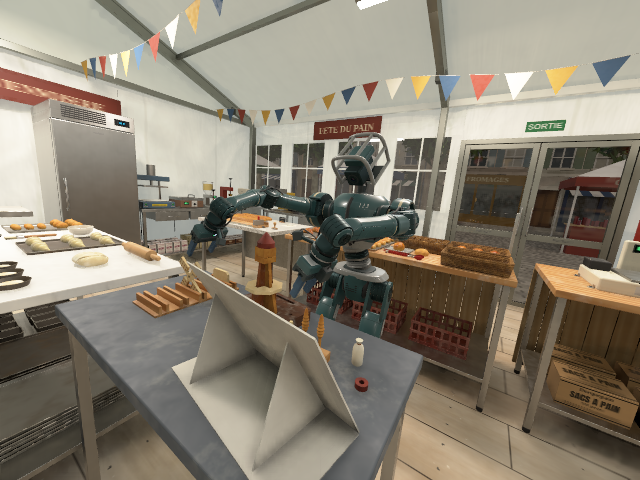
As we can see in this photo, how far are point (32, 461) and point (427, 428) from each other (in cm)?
181.8

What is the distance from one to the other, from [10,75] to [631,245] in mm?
5705

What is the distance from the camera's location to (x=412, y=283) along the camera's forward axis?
2452 mm

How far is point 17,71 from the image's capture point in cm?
292.1

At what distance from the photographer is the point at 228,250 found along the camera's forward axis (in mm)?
5124

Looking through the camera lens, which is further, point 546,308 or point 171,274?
point 546,308

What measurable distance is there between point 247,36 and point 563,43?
3.501m

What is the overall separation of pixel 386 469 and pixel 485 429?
113.4 centimetres

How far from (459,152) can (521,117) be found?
0.740 metres

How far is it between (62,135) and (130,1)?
2.167m

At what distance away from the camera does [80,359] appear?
912mm

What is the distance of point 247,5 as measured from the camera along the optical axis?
2.905 m

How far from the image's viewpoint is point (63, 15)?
308.6 centimetres

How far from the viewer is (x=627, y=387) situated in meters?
1.485

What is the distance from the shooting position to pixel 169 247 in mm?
3848

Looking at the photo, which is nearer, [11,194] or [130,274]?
[130,274]

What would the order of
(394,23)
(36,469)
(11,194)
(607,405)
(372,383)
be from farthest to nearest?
(11,194) > (394,23) > (607,405) > (36,469) > (372,383)

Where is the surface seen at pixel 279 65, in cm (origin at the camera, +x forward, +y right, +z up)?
(369.2, -59.0, 254.1)

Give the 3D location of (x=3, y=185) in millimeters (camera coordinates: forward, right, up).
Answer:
(2944, -3674, 633)

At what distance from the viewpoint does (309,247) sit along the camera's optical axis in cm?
298.9

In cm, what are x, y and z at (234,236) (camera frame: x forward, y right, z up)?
(505.5, -170.4, 7.0)

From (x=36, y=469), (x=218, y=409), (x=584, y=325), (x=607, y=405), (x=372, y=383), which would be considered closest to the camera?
(x=218, y=409)
